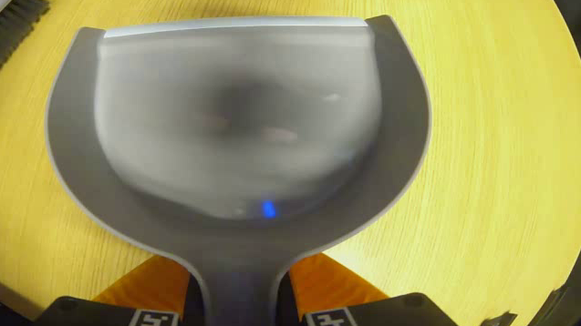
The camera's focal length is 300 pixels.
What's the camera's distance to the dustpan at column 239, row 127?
0.163 m

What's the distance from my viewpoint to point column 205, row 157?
0.159 m

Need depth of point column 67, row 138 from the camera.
0.119 m

